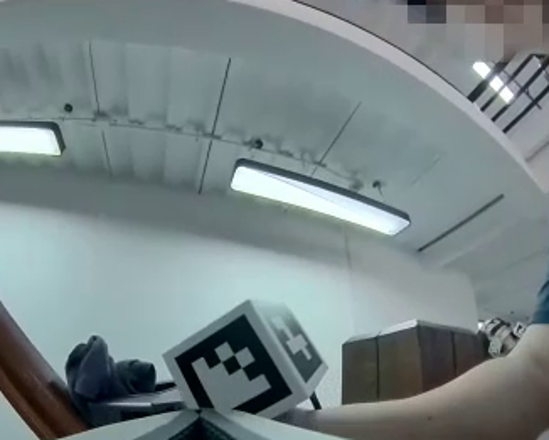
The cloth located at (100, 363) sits 16 cm from the camera.
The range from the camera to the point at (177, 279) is 152 cm.
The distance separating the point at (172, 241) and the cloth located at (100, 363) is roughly 159 cm.
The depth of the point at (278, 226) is 206 cm.
